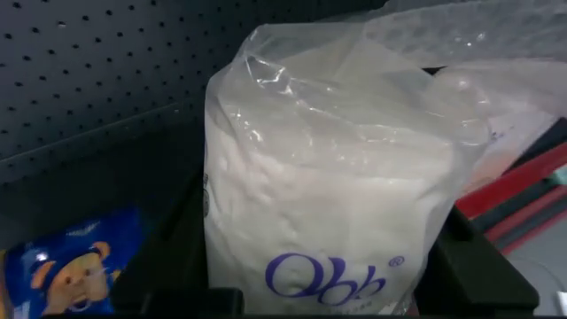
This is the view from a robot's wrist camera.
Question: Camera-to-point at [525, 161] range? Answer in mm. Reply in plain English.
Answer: 385 millimetres or so.

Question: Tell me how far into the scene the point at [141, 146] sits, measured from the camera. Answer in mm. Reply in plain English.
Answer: It's 445 millimetres away.

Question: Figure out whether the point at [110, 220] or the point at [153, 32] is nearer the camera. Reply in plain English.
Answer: The point at [110, 220] is nearer.

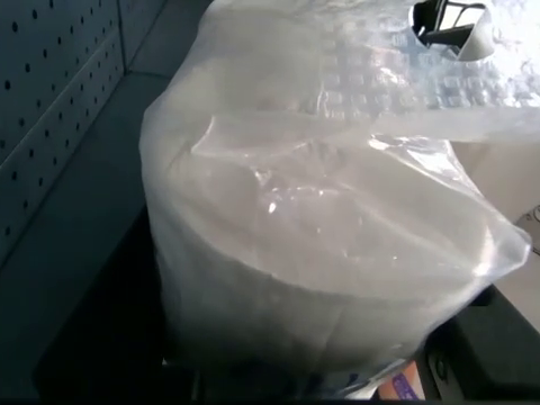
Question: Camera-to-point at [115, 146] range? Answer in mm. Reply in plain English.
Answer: 299 millimetres or so.

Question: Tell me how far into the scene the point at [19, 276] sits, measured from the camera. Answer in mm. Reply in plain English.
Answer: It's 210 millimetres away.

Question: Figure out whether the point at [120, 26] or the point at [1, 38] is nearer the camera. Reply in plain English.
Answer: The point at [1, 38] is nearer.

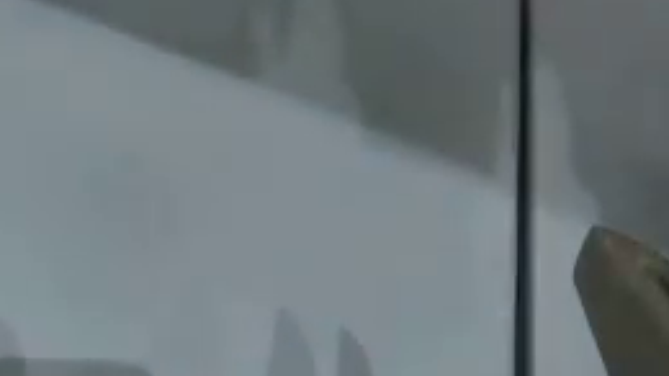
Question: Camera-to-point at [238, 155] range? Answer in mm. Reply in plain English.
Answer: 251 millimetres or so.

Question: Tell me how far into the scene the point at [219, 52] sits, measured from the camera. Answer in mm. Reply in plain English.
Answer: It's 271 millimetres away.

